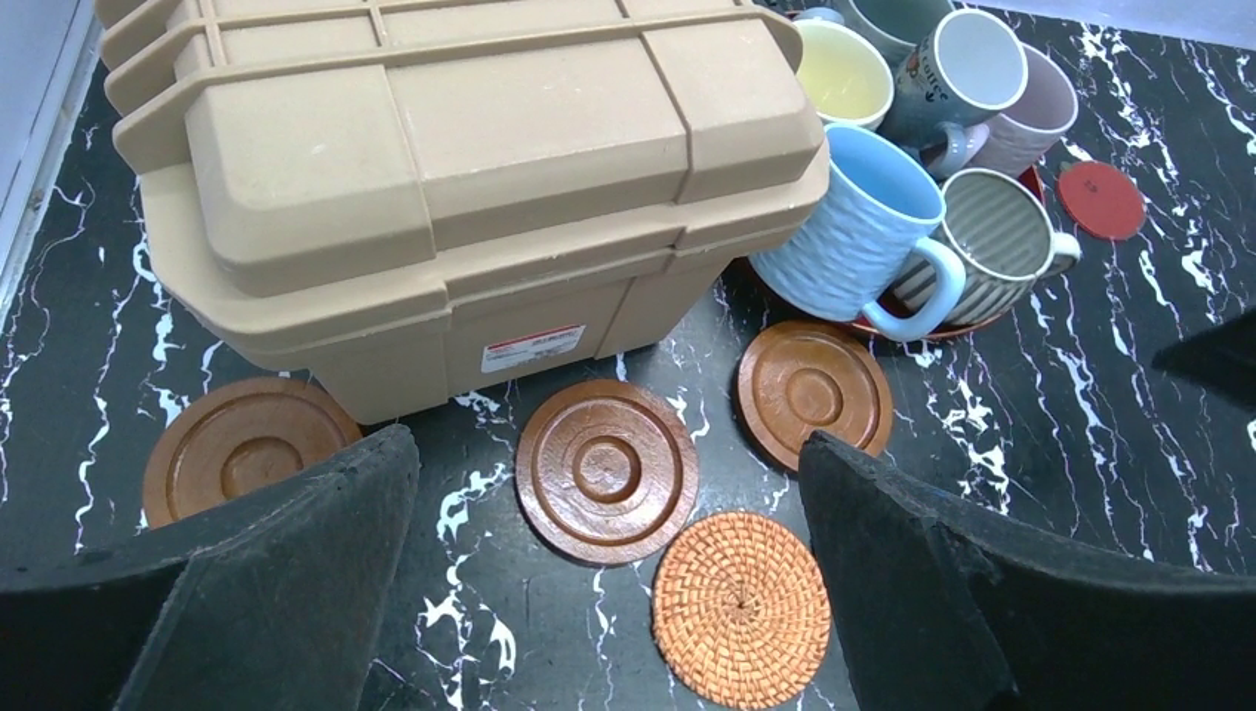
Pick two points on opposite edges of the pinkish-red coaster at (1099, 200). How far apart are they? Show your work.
True size ~ 8.1 cm
Edge pixels: (1068, 166), (1135, 233)
Size in the image = sqrt((1135 - 1068)**2 + (233 - 166)**2) = 95 px
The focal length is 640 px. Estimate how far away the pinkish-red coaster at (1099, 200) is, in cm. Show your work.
Depth = focal length * true size / size in the image = 640 * 8.1 / 95 = 54.6 cm
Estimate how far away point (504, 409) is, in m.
0.388
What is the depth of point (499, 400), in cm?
38.9
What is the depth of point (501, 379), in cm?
37.5
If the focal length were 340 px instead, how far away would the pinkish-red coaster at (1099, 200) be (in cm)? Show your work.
Depth = focal length * true size / size in the image = 340 * 8.1 / 95 = 29.0 cm
